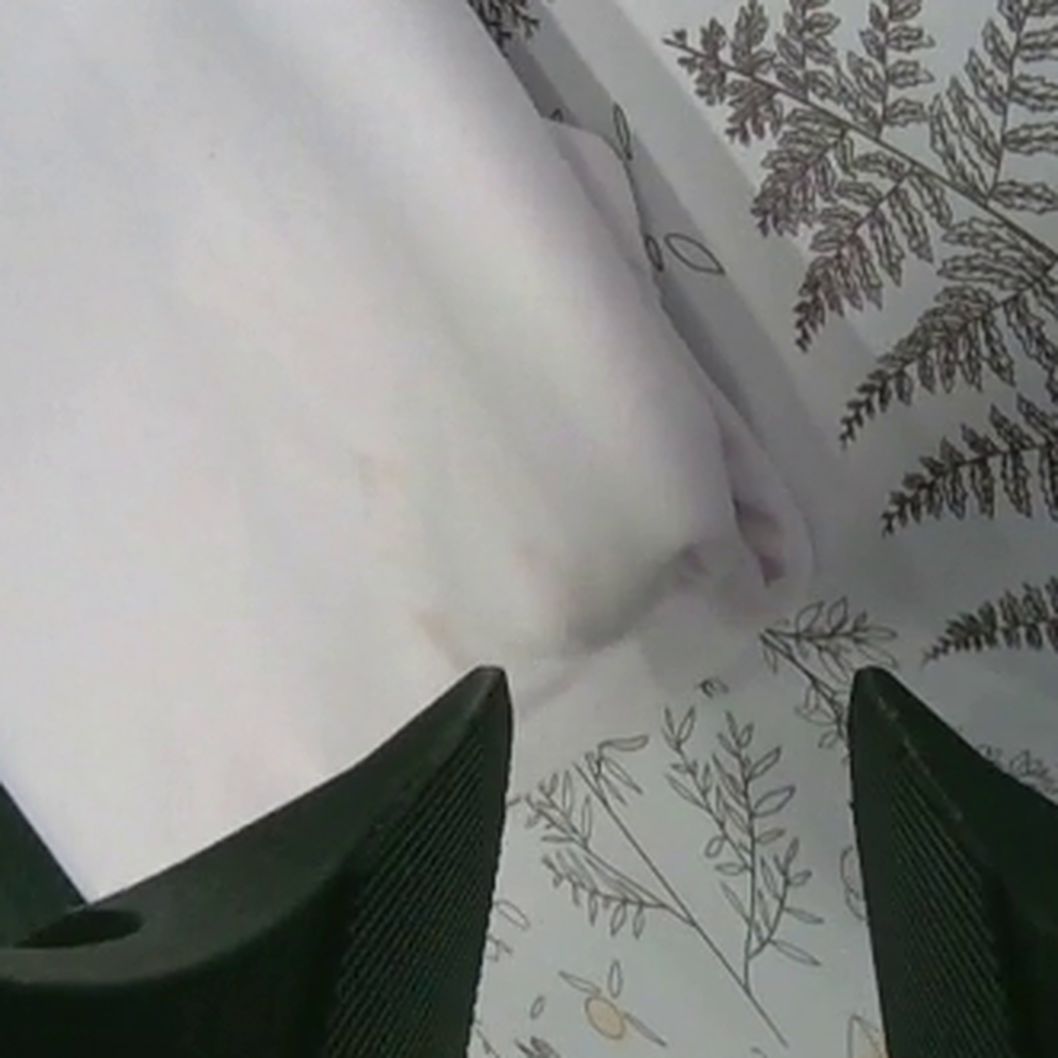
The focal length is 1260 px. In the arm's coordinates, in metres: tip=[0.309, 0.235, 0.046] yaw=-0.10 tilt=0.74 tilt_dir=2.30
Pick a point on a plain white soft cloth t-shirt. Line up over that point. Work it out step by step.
Plain white soft cloth t-shirt: pixel (244, 391)
Going straight down, the gripper lands at: (799, 602)
Gap right in the picture ≈ -0.087 m
Gap up in the picture ≈ 0.020 m
Picture right, in the arm's axes = (cos(yaw), sin(yaw)) = (cos(-0.10), sin(-0.10)) = (0.995, -0.100)
Picture up, in the arm's axes = (-sin(yaw), cos(yaw)) = (0.100, 0.995)
Move = gap right × picture right + gap up × picture up = -0.087 × (0.995, -0.100) + 0.020 × (0.100, 0.995) = (-0.085, 0.029) m
New position = tip + move = (0.309, 0.235) + (-0.085, 0.029) = (0.224, 0.264) m
Distance to move = √((-0.085)² + 0.029²) = 0.090 m
Already lined up (within 0.02 m)? 0.090 ≥ 0.02, so no
